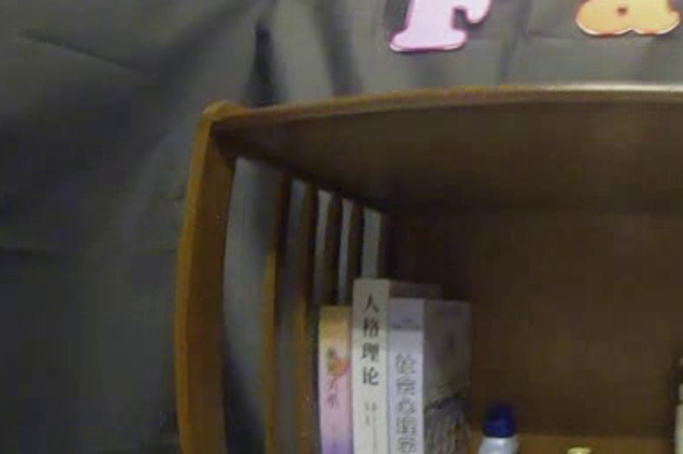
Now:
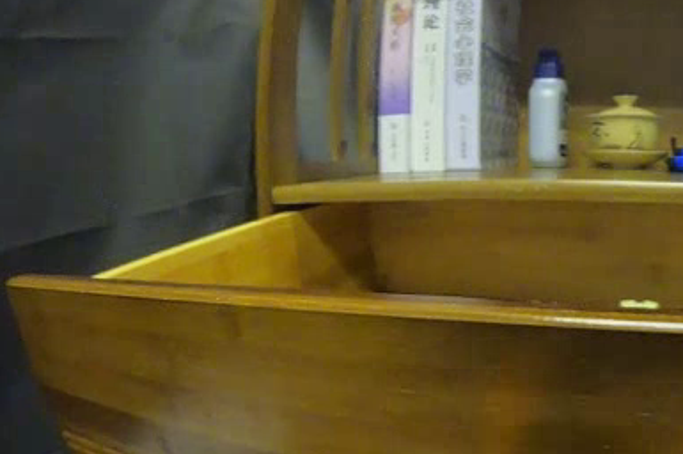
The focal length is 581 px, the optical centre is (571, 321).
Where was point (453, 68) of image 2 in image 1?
[396, 434]
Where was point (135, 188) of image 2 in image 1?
[89, 426]
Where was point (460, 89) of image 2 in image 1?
out of view
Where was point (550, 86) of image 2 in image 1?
[500, 447]
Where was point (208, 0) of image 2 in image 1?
[155, 216]
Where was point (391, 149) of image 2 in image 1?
out of view
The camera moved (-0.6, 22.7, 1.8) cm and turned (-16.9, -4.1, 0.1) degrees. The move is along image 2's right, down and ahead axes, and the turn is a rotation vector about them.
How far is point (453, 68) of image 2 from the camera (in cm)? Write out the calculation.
Match in image 1: (396, 434)
Lens distortion: too large to triangulate
Depth ≈ 47.6 cm
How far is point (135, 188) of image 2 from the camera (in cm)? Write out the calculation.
Match in image 1: (89, 426)
Lens distortion: too large to triangulate
Depth ≈ 71.7 cm
